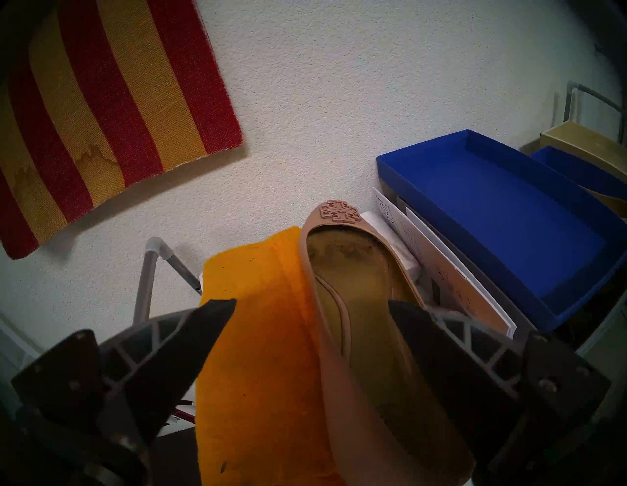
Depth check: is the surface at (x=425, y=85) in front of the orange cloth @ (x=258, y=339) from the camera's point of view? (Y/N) N
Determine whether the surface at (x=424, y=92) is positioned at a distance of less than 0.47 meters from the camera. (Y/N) Y
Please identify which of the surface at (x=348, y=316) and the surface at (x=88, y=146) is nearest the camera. the surface at (x=348, y=316)
